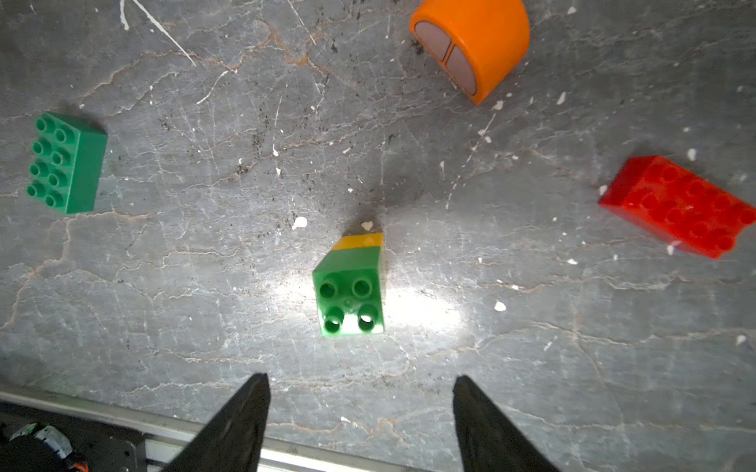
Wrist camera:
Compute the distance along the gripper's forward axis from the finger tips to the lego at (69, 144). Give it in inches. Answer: about 5.3 inches
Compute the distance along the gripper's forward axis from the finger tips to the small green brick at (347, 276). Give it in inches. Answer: about 1.6 inches
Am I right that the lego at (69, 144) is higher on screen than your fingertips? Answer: yes
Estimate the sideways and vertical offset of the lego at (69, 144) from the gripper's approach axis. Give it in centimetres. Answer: left 21.5 centimetres, up 5.8 centimetres
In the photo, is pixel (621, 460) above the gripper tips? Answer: no
